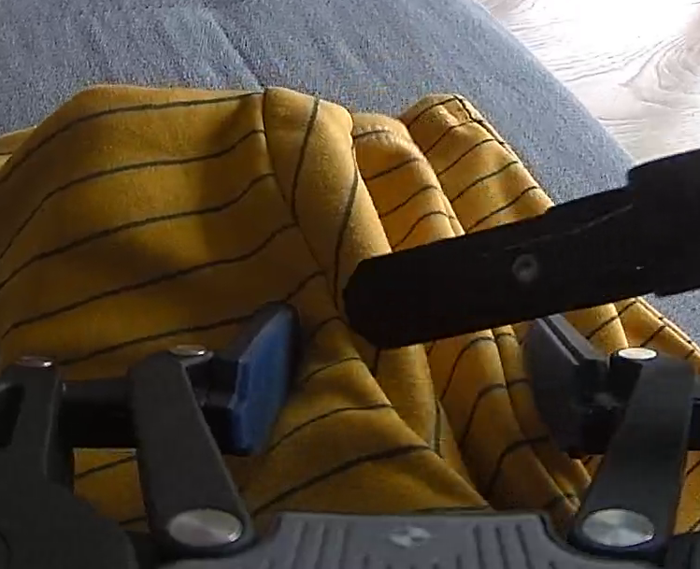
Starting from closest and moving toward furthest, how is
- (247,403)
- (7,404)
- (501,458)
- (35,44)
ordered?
(7,404)
(247,403)
(501,458)
(35,44)

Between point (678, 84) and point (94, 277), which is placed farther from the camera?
point (678, 84)

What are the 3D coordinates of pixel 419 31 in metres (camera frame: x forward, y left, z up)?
(0.377, -0.039, 0.144)

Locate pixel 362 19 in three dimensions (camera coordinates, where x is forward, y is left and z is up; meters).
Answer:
(0.368, -0.005, 0.147)

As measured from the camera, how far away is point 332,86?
32.7 centimetres

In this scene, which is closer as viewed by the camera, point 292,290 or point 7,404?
point 7,404

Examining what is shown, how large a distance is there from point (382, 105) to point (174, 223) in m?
0.184

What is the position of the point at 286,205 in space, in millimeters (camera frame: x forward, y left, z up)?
(168, 16, 19)

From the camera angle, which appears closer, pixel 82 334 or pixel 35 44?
pixel 82 334

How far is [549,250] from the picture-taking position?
110mm

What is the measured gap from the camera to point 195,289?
16.7cm

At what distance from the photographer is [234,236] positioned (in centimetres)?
17.1

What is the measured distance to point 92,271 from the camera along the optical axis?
0.545 ft

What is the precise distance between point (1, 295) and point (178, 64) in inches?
6.86

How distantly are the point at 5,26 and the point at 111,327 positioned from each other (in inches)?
8.68

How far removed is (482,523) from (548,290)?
2.19 inches

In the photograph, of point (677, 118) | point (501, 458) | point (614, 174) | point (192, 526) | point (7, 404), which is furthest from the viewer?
point (677, 118)

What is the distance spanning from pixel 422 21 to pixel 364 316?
29.9 centimetres

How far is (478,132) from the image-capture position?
0.263m

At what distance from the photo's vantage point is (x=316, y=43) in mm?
344

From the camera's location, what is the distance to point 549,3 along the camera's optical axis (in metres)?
0.670

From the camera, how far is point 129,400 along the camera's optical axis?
0.098 meters

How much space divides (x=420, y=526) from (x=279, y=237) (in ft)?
0.362
